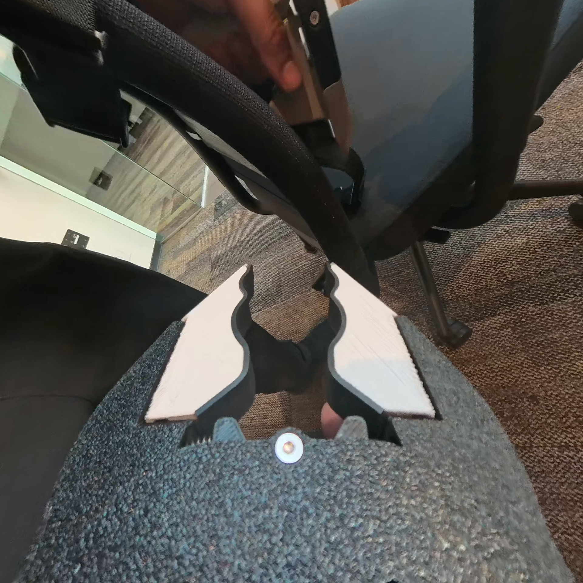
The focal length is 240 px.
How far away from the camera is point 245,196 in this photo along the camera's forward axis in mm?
614

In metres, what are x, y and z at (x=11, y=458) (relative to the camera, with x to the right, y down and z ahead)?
(-0.205, 0.123, 0.179)

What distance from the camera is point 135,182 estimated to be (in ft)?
11.326

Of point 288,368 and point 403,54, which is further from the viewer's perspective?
point 288,368

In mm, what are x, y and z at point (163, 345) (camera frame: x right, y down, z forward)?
(-42, 18, 81)

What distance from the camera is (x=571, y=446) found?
43.7cm

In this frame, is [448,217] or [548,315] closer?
[448,217]

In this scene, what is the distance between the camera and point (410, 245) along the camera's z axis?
1.056 ft

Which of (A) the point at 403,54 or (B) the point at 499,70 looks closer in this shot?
(B) the point at 499,70

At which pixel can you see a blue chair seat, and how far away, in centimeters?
(406, 103), 32.6 centimeters

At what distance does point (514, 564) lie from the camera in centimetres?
3.8

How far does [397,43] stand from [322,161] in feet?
1.015

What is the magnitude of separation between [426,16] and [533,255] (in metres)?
0.518

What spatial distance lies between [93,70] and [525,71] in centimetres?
27.1

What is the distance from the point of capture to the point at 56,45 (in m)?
0.109

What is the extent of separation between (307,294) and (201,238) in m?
1.028

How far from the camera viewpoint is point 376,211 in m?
0.312

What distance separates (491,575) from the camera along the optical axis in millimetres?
37
